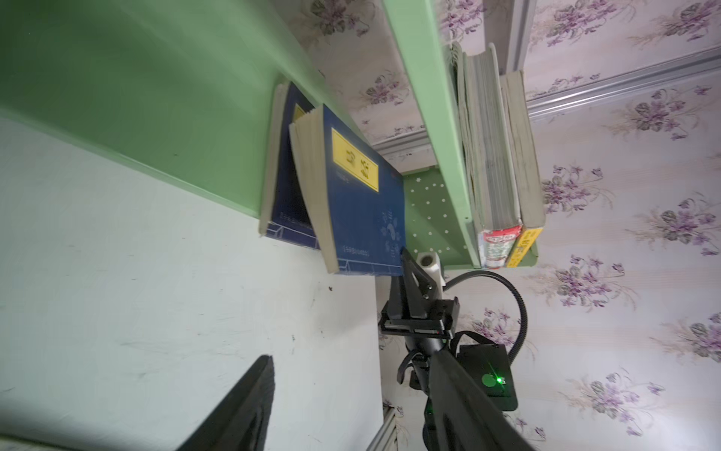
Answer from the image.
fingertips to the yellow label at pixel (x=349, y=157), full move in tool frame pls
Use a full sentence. In the gripper's own frame, the offset from the fingertips to the yellow label at pixel (x=349, y=157) is 0.007 meters to the left, 0.031 meters up and 0.180 meters forward.
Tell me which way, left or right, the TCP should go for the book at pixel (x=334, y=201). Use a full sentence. To center on the book at pixel (x=334, y=201), the arm must translate left.
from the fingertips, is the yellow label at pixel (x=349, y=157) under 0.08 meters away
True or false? False.
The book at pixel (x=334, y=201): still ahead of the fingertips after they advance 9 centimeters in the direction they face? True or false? True.
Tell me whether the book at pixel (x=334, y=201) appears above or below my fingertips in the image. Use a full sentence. The book at pixel (x=334, y=201) appears above the fingertips in the image.
